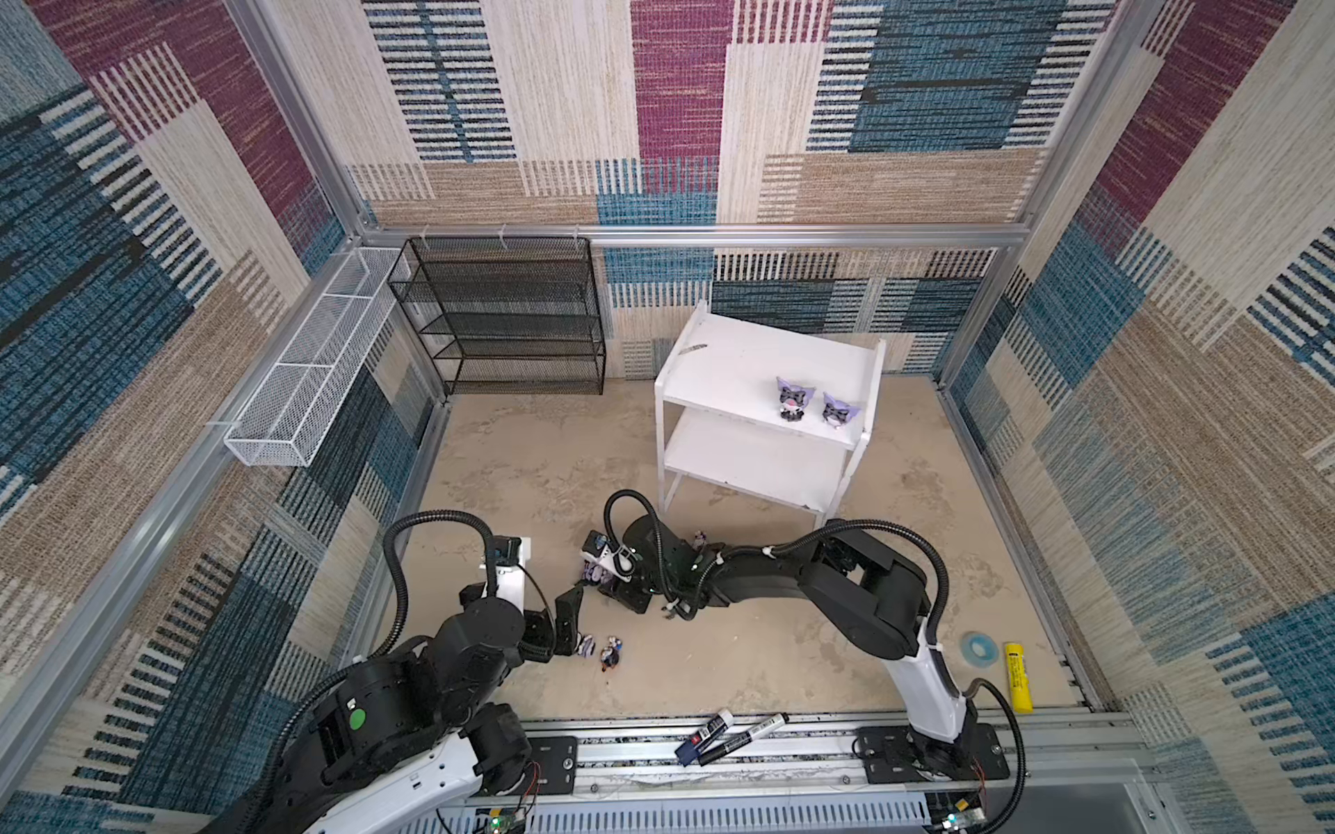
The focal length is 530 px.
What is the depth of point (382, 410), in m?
1.043
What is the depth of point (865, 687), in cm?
81.7
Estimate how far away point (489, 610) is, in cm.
49.1
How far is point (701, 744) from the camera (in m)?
0.752
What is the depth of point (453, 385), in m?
1.131
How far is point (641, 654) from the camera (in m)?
0.842
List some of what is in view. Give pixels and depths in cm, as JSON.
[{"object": "purple hood Kuromi figure", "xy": [835, 413], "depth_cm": 68.0}, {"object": "black wire mesh shelf", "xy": [498, 324], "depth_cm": 114.0}]
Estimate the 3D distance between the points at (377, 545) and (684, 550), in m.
0.636
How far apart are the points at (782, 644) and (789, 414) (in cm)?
39.9
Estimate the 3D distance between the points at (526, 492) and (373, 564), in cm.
30.7
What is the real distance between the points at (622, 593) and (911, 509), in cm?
58.4
